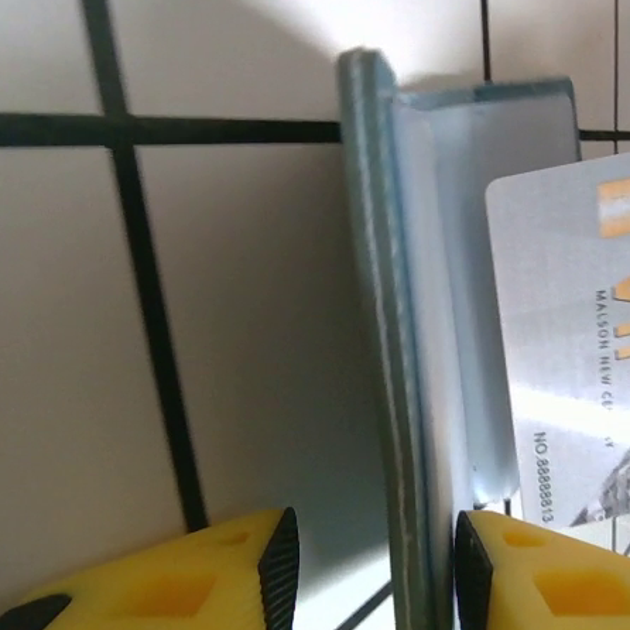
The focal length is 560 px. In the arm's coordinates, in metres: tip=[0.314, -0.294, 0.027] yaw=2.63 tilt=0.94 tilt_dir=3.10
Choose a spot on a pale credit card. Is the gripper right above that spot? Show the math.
Pale credit card: at (622, 431)
Where the gripper would land: (302, 508)
Gap right in the image: about 0.064 m
Gap up in the image: about 0.008 m
Image right, in the arm's axes = (cos(yaw), sin(yaw)) = (cos(2.63), sin(2.63)) = (-0.872, 0.490)
Image up, in the arm's axes = (-sin(yaw), cos(yaw)) = (-0.490, -0.872)
Move = gap right * image right + gap up * image up = 0.064 * (-0.872, 0.490) + 0.008 * (-0.490, -0.872) = (-0.060, 0.024) m
New position = tip + move = (0.314, -0.294) + (-0.060, 0.024) = (0.254, -0.270) m
Distance to move = sqrt((-0.060)^2 + 0.024^2) = 0.065 m
Lined up (within 0.02 m)? 0.065 >= 0.02, so no
